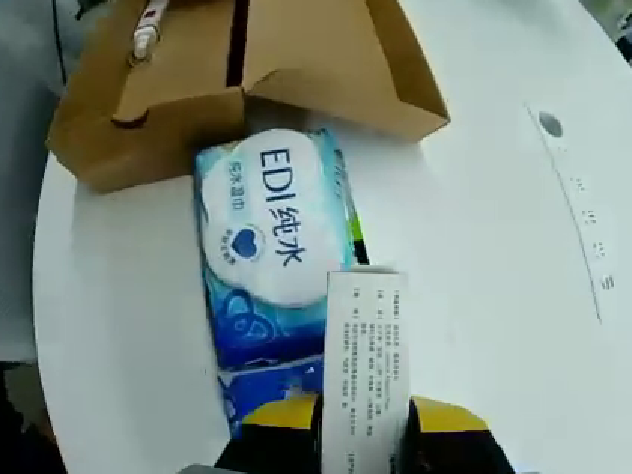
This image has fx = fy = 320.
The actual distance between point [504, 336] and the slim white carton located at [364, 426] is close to 207 millimeters.
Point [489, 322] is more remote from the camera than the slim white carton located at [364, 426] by 148 millimeters.
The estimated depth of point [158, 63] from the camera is 284 millimeters.
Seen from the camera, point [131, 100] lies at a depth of 269 millimeters.
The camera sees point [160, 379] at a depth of 201 millimeters.
